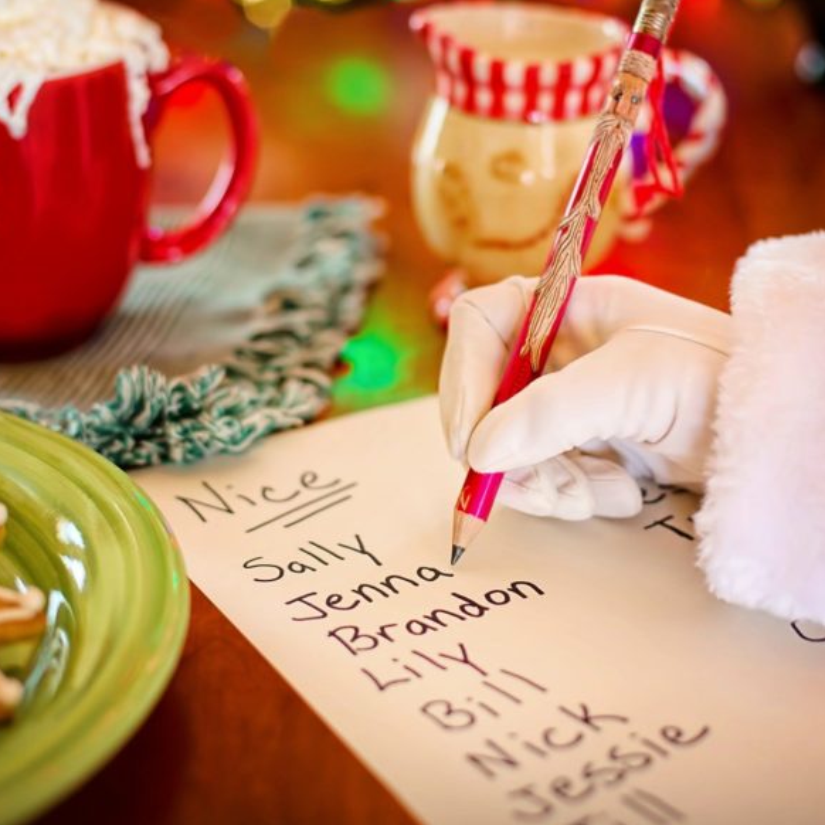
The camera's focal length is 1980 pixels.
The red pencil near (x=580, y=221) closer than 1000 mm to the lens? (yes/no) yes
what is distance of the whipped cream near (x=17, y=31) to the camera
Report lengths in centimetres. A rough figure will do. 64 cm
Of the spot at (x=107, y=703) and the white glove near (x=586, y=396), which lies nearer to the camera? the spot at (x=107, y=703)
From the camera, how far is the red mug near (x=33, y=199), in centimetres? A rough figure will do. 65 cm
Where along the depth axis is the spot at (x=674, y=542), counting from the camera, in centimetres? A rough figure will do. 58 cm
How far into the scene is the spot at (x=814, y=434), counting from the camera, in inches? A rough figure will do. 21 in
